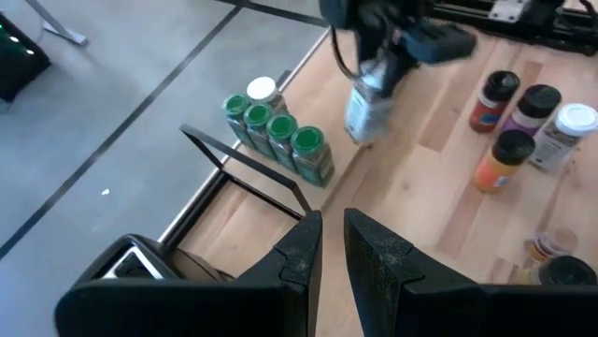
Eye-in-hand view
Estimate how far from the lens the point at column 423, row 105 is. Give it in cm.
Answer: 57.4
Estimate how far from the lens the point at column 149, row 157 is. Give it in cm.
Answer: 168.5
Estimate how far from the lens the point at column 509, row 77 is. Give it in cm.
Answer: 44.1
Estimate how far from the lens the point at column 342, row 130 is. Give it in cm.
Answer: 53.0
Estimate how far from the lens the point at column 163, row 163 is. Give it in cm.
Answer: 164.8
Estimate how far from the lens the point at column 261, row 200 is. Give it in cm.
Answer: 54.5
